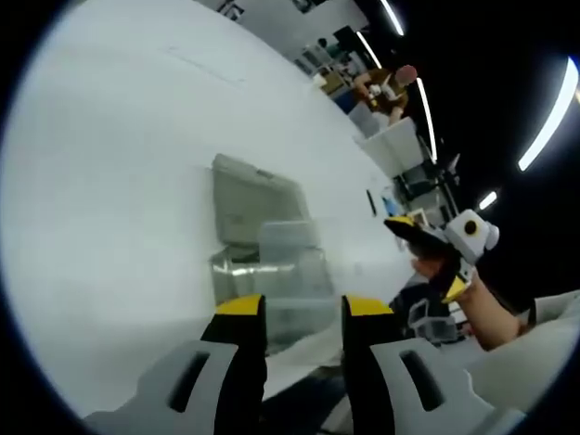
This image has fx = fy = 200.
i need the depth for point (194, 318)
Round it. 0.16 meters
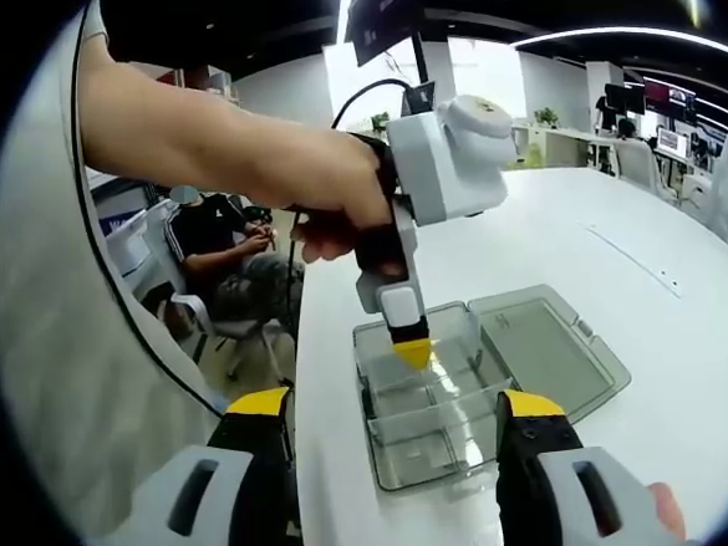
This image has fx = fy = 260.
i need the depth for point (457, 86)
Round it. 3.29 meters
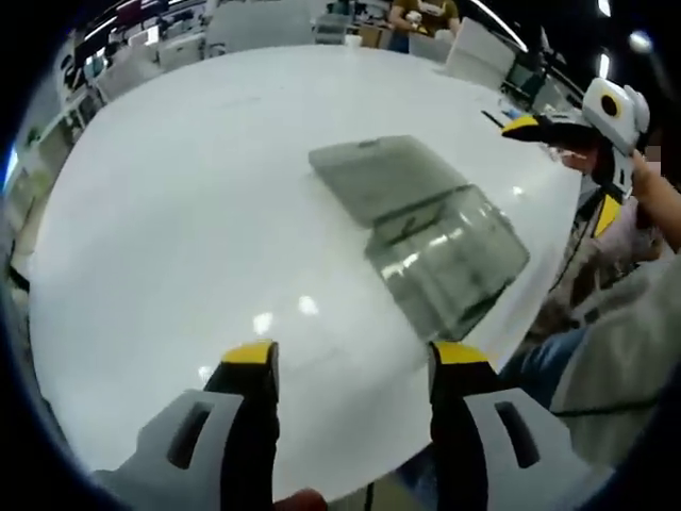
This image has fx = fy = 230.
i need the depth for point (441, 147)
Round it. 0.36 meters
